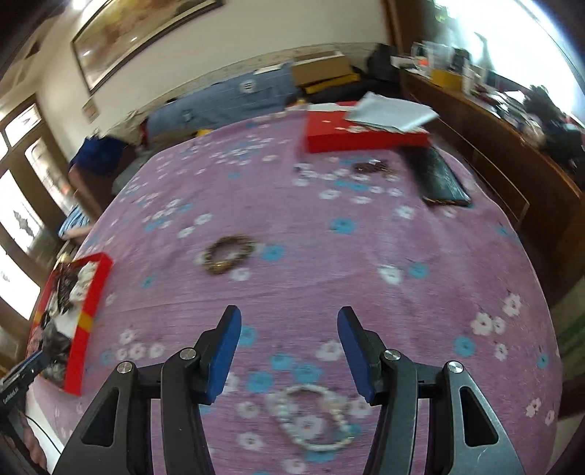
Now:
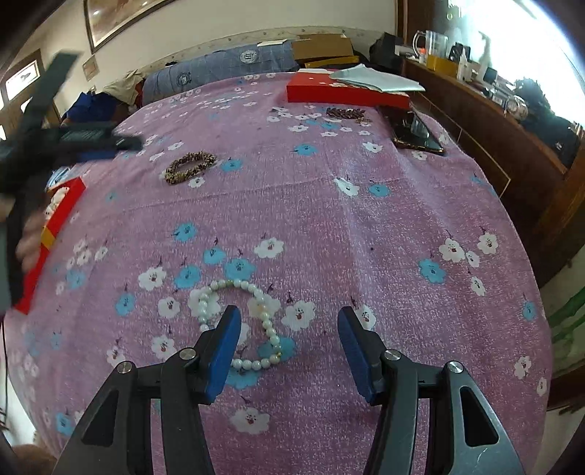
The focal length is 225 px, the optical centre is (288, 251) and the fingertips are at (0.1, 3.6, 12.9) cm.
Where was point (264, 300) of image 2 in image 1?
[333, 399]
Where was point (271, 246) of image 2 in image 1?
[331, 349]
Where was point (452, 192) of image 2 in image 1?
[481, 254]
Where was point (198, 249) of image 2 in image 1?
[264, 355]
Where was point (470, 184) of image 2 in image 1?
[497, 238]
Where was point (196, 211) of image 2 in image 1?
[251, 312]
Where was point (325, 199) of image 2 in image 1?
[374, 294]
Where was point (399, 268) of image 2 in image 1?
[438, 352]
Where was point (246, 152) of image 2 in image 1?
[284, 232]
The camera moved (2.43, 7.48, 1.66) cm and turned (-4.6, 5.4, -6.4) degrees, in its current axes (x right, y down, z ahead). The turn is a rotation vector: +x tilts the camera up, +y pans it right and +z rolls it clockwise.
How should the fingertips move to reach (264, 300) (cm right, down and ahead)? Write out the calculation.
In image 1: (333, 399)
Lens distortion: too large to triangulate
Estimated depth ≈ 14.3 cm
Right of the camera = (x − centre x) × depth / focal length = (264 − 288) × 14.3 / 225 = -1.5 cm
Down from the camera = (y − centre y) × depth / focal length = (300 − 251) × 14.3 / 225 = 3.1 cm
Offset = (right, down, depth) − fingertips = (-1.5, 3.1, 14.3) − (0.1, 3.6, 12.9) = (-1.6, -0.5, 1.4) cm
Would the fingertips close on that exact spot? maybe
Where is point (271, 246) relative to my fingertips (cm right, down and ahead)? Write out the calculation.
In image 1: (331, 349)
Lens distortion: too large to triangulate
Estimated depth ≈ 16.7 cm
Right of the camera = (x − centre x) × depth / focal length = (271 − 288) × 16.7 / 225 = -1.3 cm
Down from the camera = (y − centre y) × depth / focal length = (246 − 251) × 16.7 / 225 = -0.4 cm
Offset = (right, down, depth) − fingertips = (-1.3, -0.4, 16.7) − (0.1, 3.6, 12.9) = (-1.4, -4.0, 3.8) cm
Would the fingertips close on that exact spot? no
